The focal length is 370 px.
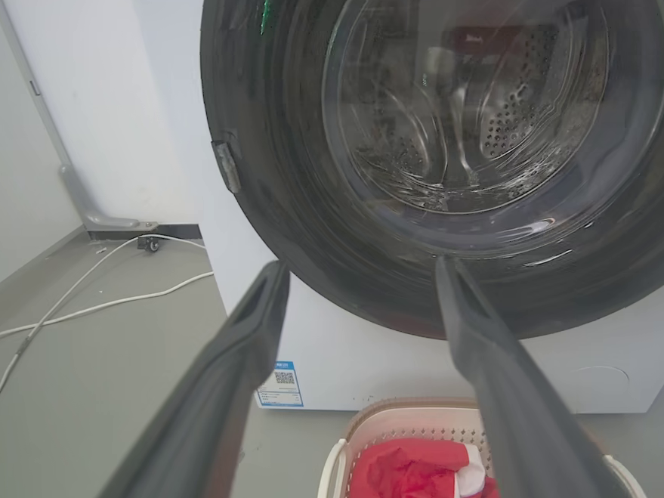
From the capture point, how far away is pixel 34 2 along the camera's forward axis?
915mm

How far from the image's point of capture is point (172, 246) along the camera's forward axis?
3.910 ft

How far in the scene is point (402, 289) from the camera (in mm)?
396

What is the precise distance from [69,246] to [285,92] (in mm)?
1166

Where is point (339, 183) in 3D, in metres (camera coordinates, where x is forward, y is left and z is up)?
(0.387, -0.008, 0.068)

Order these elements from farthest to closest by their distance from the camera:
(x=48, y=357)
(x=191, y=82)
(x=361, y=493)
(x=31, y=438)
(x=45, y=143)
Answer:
1. (x=45, y=143)
2. (x=48, y=357)
3. (x=31, y=438)
4. (x=361, y=493)
5. (x=191, y=82)

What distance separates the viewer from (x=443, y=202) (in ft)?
1.370

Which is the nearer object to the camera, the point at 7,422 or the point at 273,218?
the point at 273,218

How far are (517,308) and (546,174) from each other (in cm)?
15.2

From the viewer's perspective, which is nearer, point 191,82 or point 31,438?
point 191,82

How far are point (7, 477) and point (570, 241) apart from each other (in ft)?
2.875

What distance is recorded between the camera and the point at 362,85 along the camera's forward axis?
35.6 cm

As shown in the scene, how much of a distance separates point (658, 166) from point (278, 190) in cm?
35.2

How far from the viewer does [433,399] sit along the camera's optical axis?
44.9 cm

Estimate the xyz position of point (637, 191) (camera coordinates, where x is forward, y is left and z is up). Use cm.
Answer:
(31.1, -28.6, 5.4)

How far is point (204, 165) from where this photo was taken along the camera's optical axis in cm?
39.0

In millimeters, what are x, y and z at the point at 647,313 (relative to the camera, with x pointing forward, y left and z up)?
(404, -384, -80)

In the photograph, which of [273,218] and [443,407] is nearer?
[273,218]

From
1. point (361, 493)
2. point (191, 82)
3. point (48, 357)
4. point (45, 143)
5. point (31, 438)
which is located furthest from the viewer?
point (45, 143)

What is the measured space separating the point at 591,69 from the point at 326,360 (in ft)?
1.522

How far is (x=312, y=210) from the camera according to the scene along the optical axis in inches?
14.79

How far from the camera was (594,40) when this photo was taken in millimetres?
298

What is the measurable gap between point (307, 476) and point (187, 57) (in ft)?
1.793
